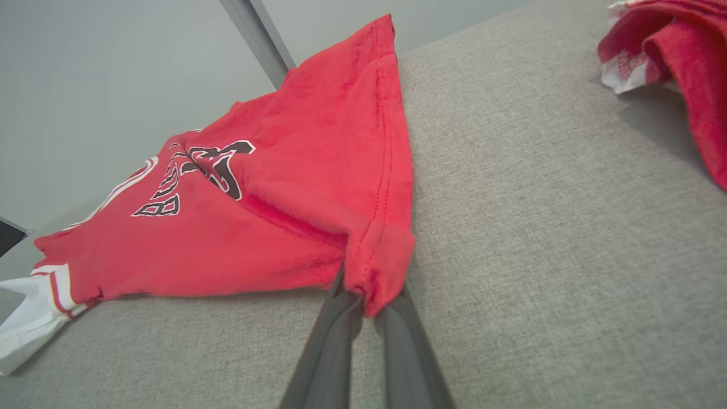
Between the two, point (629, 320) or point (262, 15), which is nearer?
point (629, 320)

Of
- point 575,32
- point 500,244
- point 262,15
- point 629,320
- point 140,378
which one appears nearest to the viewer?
point 629,320

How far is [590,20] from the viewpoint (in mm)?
203

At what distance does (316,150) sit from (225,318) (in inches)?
4.90

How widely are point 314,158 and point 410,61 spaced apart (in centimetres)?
15.8

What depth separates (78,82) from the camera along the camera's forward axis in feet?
1.758

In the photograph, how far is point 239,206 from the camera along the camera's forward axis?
18.1 centimetres

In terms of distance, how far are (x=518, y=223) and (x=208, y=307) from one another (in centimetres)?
16.9

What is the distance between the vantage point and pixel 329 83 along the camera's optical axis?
0.821ft

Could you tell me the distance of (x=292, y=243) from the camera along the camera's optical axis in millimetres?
148

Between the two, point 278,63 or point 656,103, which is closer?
point 656,103

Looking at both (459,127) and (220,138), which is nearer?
(459,127)

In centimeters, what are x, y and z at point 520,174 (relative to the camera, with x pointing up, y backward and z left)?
(2.7, -14.0, -7.9)

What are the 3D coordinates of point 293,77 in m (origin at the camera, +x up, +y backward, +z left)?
(0.145, -0.267, 0.067)

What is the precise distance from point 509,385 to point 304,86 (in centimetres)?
27.0

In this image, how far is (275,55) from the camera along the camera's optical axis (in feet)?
1.798

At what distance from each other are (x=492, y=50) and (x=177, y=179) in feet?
0.955

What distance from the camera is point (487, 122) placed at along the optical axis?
17.0 centimetres

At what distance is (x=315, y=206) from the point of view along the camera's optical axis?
5.61 inches

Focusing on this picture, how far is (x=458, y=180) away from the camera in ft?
0.495

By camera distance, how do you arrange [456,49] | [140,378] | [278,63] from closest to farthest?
[140,378]
[456,49]
[278,63]

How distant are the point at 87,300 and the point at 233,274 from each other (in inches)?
5.38

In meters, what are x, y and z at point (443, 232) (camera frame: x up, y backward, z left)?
(-0.002, -0.135, -0.039)
